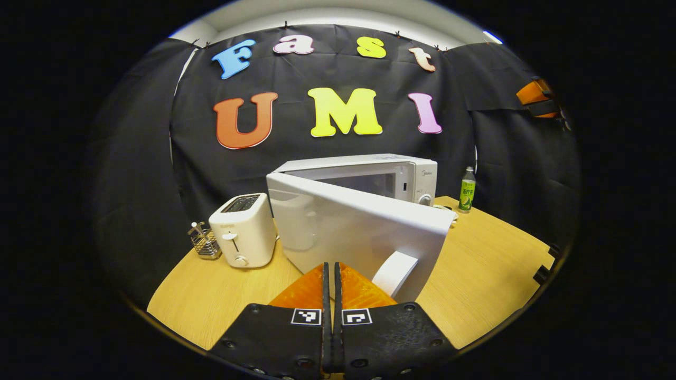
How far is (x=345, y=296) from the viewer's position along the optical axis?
0.085 metres

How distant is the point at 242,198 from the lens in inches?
16.88

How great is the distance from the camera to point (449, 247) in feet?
1.161

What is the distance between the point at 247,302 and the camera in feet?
0.744

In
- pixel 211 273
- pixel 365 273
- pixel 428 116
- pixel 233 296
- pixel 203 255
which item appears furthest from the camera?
pixel 428 116

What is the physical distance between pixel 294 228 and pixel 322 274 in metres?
0.152

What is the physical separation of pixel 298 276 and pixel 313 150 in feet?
1.850

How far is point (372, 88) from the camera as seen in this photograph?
69.2 cm

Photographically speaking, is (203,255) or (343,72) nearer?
(203,255)

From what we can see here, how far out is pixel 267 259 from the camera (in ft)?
1.158

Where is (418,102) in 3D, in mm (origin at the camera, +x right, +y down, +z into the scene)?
(446, -567, 725)

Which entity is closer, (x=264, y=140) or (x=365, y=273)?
(x=365, y=273)

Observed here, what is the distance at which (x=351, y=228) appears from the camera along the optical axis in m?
0.154

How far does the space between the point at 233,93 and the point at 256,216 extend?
0.692 meters

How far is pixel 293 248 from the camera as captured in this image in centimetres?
30.0

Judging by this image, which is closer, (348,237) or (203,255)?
(348,237)

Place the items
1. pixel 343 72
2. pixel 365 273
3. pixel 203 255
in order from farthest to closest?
pixel 343 72 → pixel 203 255 → pixel 365 273

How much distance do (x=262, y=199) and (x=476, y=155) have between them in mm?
1215

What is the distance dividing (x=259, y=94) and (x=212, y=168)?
0.429 m

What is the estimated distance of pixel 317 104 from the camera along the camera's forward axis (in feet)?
2.172

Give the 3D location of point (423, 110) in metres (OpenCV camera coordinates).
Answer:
(0.478, -0.515, 0.737)

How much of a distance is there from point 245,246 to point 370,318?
0.340m

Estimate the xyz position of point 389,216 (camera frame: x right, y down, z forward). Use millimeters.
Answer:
(40, 20, 122)
